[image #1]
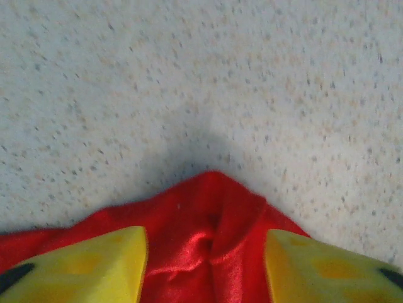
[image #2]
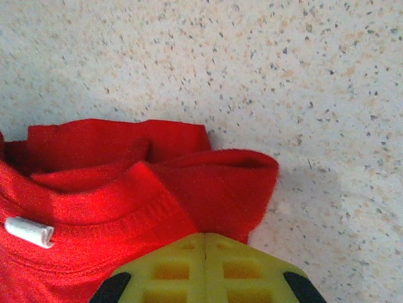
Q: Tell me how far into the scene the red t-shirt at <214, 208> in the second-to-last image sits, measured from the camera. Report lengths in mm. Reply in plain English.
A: Somewhere near 136 mm.
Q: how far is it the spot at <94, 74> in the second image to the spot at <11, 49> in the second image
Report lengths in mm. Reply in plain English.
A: Looks like 122 mm.
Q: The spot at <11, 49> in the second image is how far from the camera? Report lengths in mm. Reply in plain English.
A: 245 mm, roughly.
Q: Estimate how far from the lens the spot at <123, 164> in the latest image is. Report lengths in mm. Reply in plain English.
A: Around 155 mm.
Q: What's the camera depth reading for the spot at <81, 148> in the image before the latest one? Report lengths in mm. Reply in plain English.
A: That's 154 mm.
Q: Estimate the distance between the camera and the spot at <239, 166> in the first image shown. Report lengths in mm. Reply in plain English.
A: That's 162 mm.
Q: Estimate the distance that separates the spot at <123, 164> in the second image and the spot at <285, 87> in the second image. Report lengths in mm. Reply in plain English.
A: I'd say 108 mm.
